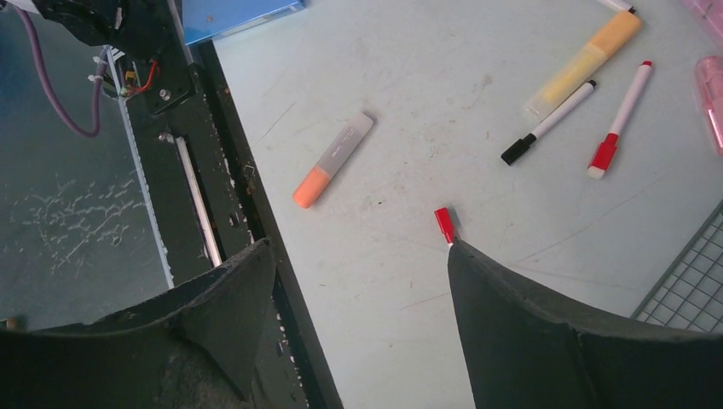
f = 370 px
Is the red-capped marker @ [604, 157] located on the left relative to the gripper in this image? Nope.
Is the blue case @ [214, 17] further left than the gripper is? Yep.
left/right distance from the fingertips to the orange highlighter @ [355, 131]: Left 0.3 inches.
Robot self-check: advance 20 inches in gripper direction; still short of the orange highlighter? Nope.
